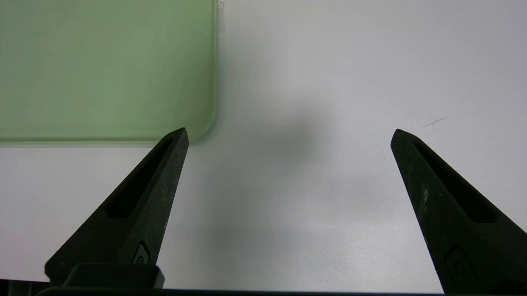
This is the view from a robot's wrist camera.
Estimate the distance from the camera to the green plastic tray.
Depth: 27 cm.

